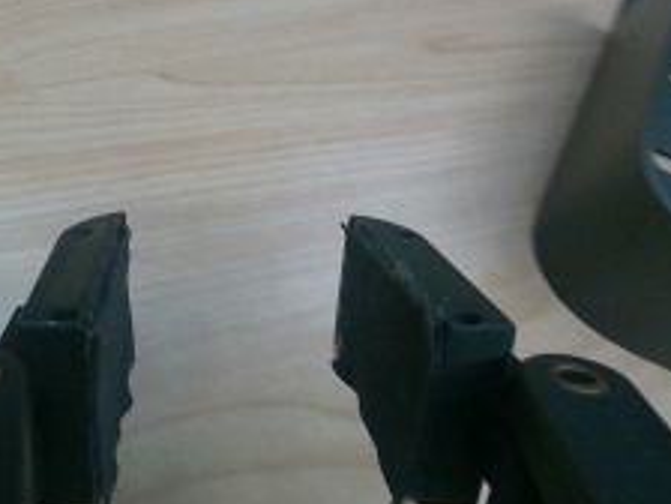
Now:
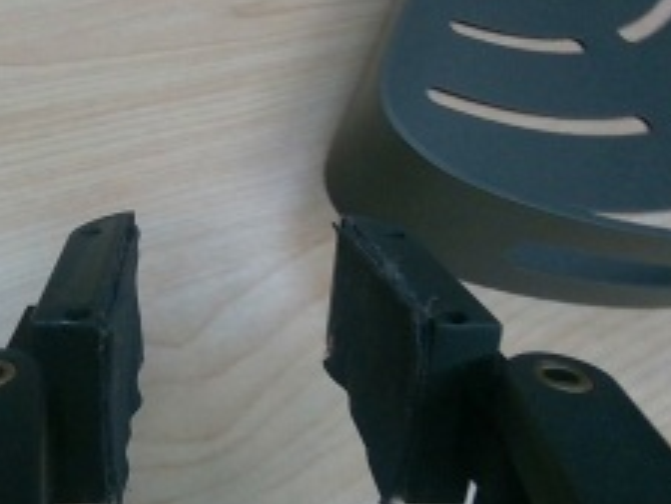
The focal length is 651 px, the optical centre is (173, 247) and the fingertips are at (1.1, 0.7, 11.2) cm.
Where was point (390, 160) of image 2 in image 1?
[645, 237]
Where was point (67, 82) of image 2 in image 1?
[252, 108]
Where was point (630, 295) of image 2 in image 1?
out of view
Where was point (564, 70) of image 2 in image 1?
out of view
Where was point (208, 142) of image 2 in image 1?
[404, 189]
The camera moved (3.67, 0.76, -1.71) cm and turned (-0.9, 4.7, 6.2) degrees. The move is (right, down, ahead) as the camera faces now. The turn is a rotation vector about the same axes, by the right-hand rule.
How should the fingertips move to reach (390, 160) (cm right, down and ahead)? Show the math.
Same point in image 1: (645, 237)
Lens distortion: small
Without the rotation = (645, 237) rotated by (0.9, -4.7, -6.2) degrees = (564, 182)
Shift in x = 564 - 390 = 174 px
Pixels from centre = 564 - 173 = 391 px
Depth = (focal length · move right - pixels from centre · move ahead) / shift = (651 · 3.67 - 391 · (-1.71)) / 174 = (2389.17 - (-668.61)) / 174 = 3057.78 / 174 = 17.6 cm
Right of the camera = (x - centre x) · depth / focal length = (390 - 173) · 17.6 / 651 = 5.9 cm
Down from the camera = (y - centre y) · depth / focal length = (160 - 247) · 17.6 / 651 = -2.4 cm
Offset = (right, down, depth) - fingertips = (5.9, -2.4, 17.6) - (1.1, 0.7, 11.2) = (4.8, -3.1, 6.4) cm
Between the fingers? no
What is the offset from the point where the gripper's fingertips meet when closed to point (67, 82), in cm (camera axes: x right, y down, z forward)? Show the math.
Same point in image 1: (252, 108)
Lens distortion: small
Without the rotation = (252, 108) rotated by (0.9, -4.7, -6.2) degrees = (183, 93)
Shift in x = 183 - 67 = 116 px
Pixels from centre = 183 - 173 = 10 px
Depth = (focal length · move right - pixels from centre · move ahead) / shift = (651 · 3.67 - 10 · (-1.71)) / 116 = (2389.17 - (-17.1)) / 116 = 2406.27 / 116 = 20.7 cm
Right of the camera = (x - centre x) · depth / focal length = (67 - 173) · 20.7 / 651 = -3.4 cm
Down from the camera = (y - centre y) · depth / focal length = (82 - 247) · 20.7 / 651 = -5.2 cm
Offset = (right, down, depth) - fingertips = (-3.4, -5.2, 20.7) - (1.1, 0.7, 11.2) = (-4.5, -5.9, 9.5) cm
Between the fingers? no
